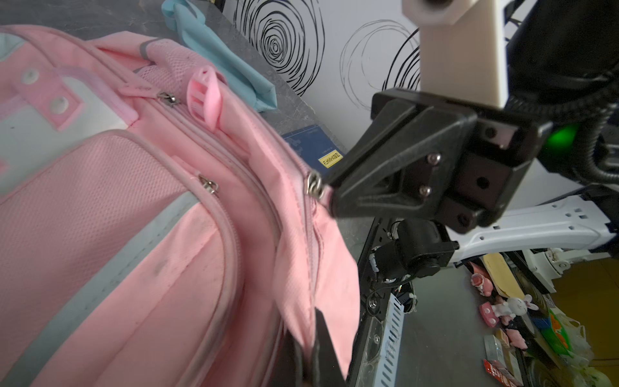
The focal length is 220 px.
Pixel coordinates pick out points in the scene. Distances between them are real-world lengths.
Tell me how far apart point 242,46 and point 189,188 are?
603 millimetres

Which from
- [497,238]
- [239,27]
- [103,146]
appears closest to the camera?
[103,146]

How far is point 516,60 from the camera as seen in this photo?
0.479 ft

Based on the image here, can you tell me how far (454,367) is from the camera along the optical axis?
1.408 feet

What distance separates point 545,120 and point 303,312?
14.3 cm

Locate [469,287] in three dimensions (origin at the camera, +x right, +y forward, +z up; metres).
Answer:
(0.468, 0.622, -0.246)

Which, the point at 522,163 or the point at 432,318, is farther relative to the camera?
the point at 432,318

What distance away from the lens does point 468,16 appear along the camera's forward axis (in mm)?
100

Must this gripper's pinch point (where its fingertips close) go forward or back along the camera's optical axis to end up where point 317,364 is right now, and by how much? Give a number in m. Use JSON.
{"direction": "back", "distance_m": 0.030}

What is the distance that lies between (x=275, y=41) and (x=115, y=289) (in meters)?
0.72

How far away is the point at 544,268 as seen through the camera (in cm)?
99.3

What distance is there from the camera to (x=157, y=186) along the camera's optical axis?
0.410ft

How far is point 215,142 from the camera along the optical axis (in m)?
0.14

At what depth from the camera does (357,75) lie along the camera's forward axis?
1.919 ft

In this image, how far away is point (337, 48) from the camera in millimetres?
579

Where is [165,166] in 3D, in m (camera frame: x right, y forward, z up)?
(-0.087, 0.133, 0.017)

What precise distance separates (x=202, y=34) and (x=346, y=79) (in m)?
0.36

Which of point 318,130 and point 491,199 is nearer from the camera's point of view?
point 491,199

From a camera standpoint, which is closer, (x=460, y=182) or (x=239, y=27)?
(x=460, y=182)

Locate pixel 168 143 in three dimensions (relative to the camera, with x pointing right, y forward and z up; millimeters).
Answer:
(-94, 147, 33)

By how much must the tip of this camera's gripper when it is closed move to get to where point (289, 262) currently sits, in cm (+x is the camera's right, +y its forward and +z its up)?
(-0.7, -0.3, 2.5)

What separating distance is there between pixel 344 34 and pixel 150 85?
0.54 metres

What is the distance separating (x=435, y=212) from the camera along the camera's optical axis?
146 millimetres

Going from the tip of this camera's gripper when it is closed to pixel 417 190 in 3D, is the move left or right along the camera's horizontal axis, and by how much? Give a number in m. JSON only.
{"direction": "right", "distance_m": 0.071}

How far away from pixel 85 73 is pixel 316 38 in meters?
0.56

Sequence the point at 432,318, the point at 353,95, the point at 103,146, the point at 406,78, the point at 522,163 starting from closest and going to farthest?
the point at 522,163 → the point at 103,146 → the point at 432,318 → the point at 406,78 → the point at 353,95

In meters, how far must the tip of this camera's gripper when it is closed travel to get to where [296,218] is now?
0.04
